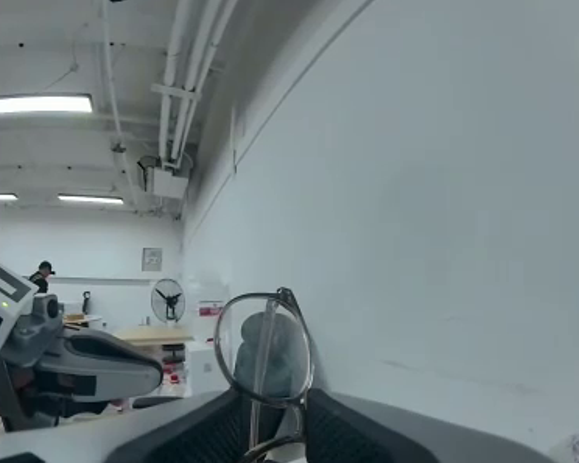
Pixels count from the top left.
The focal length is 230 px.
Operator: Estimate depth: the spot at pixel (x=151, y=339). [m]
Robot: Around 1.906 m.
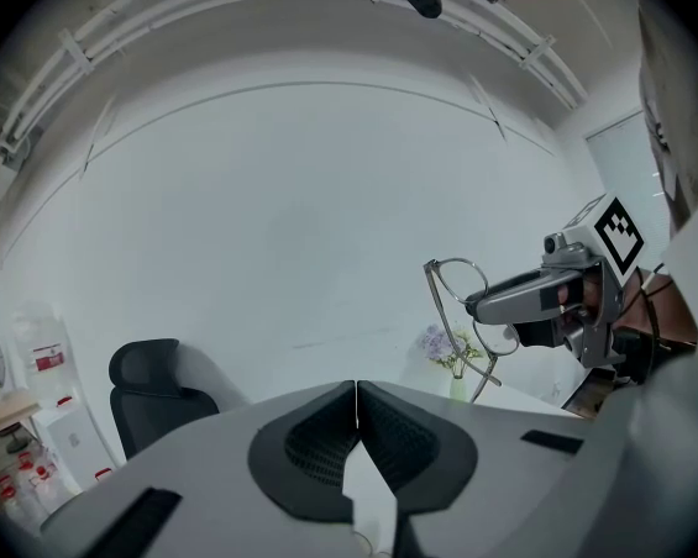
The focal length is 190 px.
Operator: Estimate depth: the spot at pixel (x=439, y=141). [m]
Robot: Around 0.668 m.
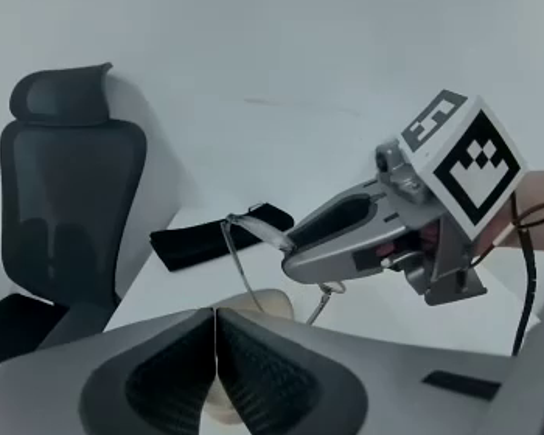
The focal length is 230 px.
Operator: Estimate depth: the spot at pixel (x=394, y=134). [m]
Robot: Around 0.619 m.
